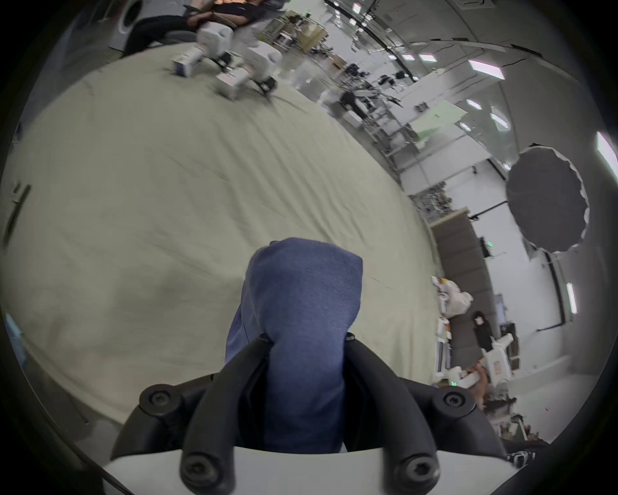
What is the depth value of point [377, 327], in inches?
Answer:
15.6
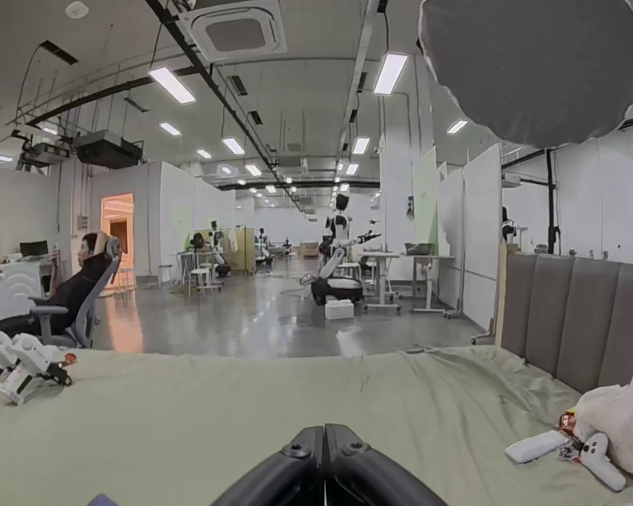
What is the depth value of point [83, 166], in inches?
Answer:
232.2
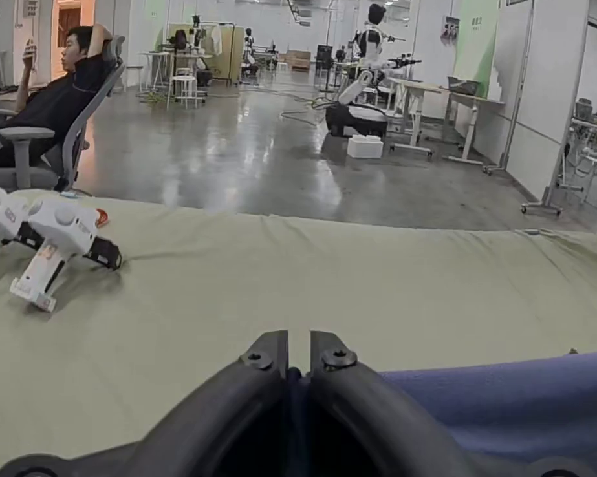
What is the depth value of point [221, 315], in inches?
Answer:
24.9
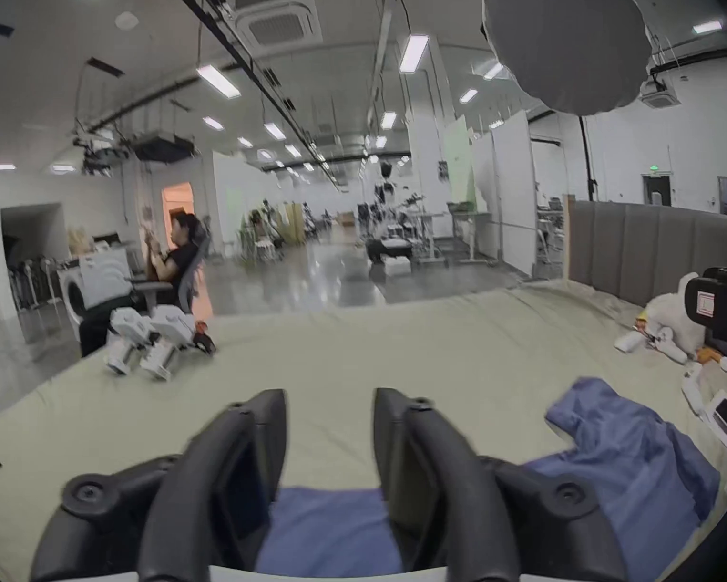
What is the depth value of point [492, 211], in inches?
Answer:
132.2
